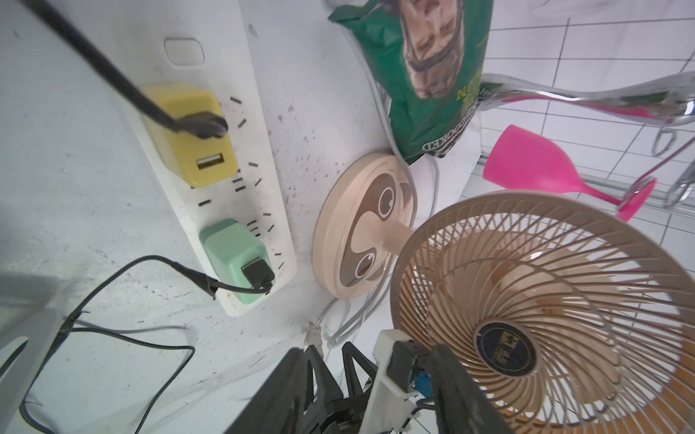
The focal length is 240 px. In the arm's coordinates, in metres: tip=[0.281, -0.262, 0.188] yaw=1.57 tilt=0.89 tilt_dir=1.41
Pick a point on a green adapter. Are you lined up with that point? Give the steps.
Green adapter: pixel (235, 259)
Where the gripper would land, going straight down: (187, 210)
Gap right in the image: about 0.003 m
Gap up in the image: about -0.017 m
Image right, in the arm's axes = (cos(yaw), sin(yaw)) = (cos(1.57), sin(1.57)) = (0.001, 1.000)
Image up, in the arm's axes = (-sin(yaw), cos(yaw)) = (-1.000, 0.001)
Move = gap right * image right + gap up * image up = 0.003 * (0.001, 1.000) + (-0.017) * (-1.000, 0.001) = (0.017, 0.003) m
New position = tip + move = (0.281, -0.262) + (0.017, 0.003) = (0.298, -0.259) m
Distance to move = sqrt(0.017^2 + 0.003^2) = 0.017 m
Lined up (within 0.02 m)? 0.017 < 0.02, so yes
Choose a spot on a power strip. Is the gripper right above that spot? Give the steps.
Power strip: pixel (222, 67)
Where the gripper would land, going straight down: (187, 210)
Gap right in the image: about 0.053 m
Gap up in the image: about 0.082 m
Image right, in the arm's axes = (cos(yaw), sin(yaw)) = (cos(1.57), sin(1.57)) = (0.001, 1.000)
Image up, in the arm's axes = (-sin(yaw), cos(yaw)) = (-1.000, 0.001)
Move = gap right * image right + gap up * image up = 0.053 * (0.001, 1.000) + 0.082 * (-1.000, 0.001) = (-0.082, 0.053) m
New position = tip + move = (0.281, -0.262) + (-0.082, 0.053) = (0.199, -0.209) m
Distance to move = sqrt((-0.082)^2 + 0.053^2) = 0.098 m
Lined up (within 0.02 m)? 0.098 >= 0.02, so no
